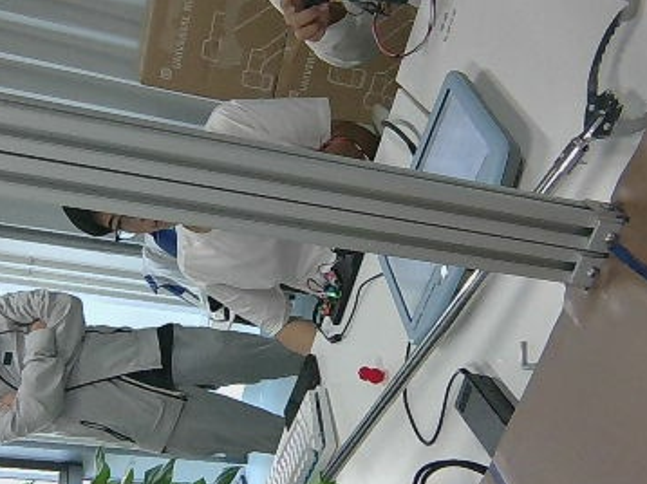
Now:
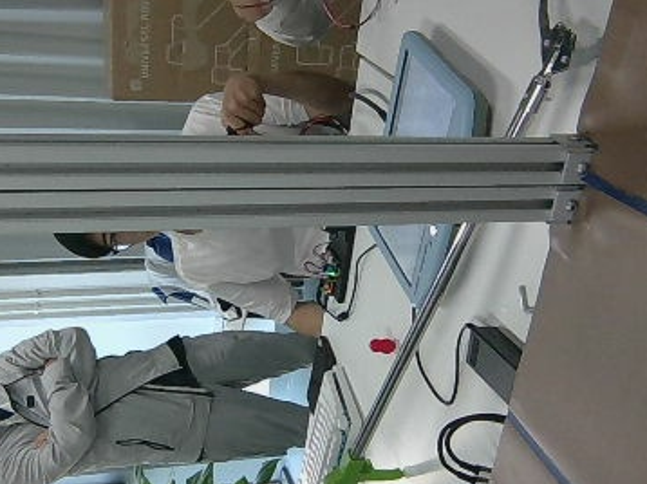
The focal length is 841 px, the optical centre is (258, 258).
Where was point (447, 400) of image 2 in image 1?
[427, 440]
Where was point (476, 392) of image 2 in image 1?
[459, 438]
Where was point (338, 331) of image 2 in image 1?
[328, 352]
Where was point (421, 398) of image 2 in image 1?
[402, 433]
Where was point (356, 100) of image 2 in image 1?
[387, 128]
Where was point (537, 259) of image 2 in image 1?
[546, 318]
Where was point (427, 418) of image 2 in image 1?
[404, 454]
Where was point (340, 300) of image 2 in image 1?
[336, 322]
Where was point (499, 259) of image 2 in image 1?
[506, 311]
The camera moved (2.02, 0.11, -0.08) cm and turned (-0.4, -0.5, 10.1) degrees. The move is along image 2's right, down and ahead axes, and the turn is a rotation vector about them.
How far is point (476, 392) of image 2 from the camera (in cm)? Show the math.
In image 1: (459, 438)
Lens distortion: small
Corrected for the turn = (459, 438) rotated by (0.4, 0.5, -10.1) degrees = (494, 394)
Disparity in x = 494 - 476 = 18 px
Pixels from centre = 494 - 258 = 236 px
Depth = (focal length * move right - pixels from centre * move ahead) / disparity = (841 * 2.02 - 236 * (-0.08)) / 18 = (1698.82 - (-18.88)) / 18 = 1717.7 / 18 = 95.4 cm
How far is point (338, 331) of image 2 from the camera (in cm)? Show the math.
In image 1: (328, 352)
Lens distortion: small
Corrected for the turn = (328, 352) rotated by (0.4, 0.5, -10.1) degrees = (350, 332)
Disparity in x = 350 - 338 = 12 px
Pixels from centre = 350 - 258 = 92 px
Depth = (focal length * move right - pixels from centre * move ahead) / disparity = (841 * 2.02 - 92 * (-0.08)) / 12 = (1698.82 - (-7.36)) / 12 = 1706.18 / 12 = 142.2 cm
